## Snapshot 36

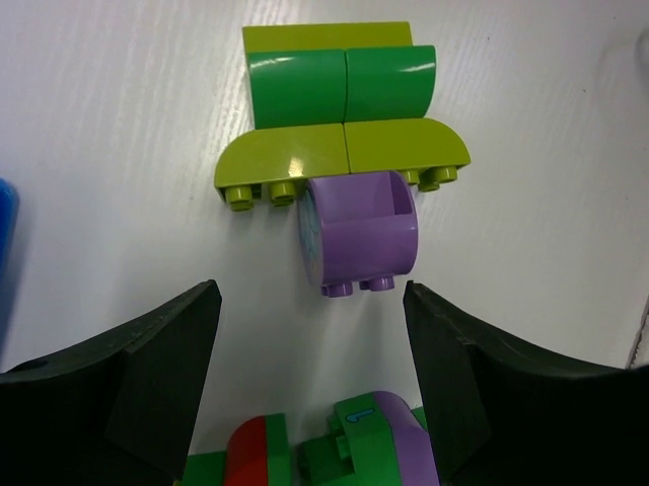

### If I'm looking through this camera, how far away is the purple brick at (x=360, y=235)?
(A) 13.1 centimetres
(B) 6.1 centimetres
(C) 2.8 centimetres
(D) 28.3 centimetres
(A) 13.1 centimetres

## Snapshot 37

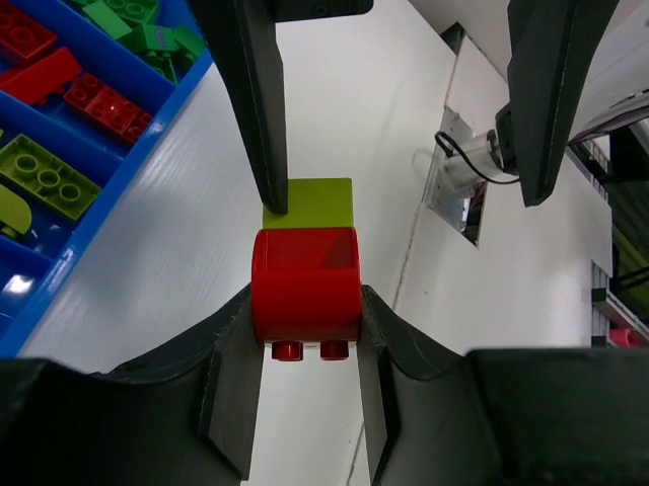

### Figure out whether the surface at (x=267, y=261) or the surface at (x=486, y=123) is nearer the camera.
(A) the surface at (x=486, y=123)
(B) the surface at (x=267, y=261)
(B) the surface at (x=267, y=261)

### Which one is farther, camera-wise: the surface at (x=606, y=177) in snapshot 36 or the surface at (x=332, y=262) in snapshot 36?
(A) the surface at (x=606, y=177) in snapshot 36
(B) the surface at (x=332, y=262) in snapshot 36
(A) the surface at (x=606, y=177) in snapshot 36

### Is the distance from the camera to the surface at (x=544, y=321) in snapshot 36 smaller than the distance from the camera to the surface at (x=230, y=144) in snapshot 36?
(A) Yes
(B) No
(B) No

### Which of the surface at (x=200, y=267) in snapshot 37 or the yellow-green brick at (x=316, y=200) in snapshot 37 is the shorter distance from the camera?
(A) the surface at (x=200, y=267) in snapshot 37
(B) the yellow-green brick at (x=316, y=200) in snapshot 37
(B) the yellow-green brick at (x=316, y=200) in snapshot 37

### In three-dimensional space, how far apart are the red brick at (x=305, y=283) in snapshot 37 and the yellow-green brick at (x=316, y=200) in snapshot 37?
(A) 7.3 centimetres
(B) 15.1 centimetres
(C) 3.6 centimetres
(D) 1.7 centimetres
(C) 3.6 centimetres

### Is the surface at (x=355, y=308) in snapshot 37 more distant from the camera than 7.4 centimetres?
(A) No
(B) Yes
(B) Yes

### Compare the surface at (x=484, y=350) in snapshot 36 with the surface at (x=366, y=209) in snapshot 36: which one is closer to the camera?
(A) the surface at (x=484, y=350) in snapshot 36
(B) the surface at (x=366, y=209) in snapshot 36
(A) the surface at (x=484, y=350) in snapshot 36

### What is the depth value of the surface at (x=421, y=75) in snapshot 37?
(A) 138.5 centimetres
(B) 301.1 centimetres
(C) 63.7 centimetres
(C) 63.7 centimetres

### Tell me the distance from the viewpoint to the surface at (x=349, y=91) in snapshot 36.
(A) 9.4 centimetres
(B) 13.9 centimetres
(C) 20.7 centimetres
(B) 13.9 centimetres

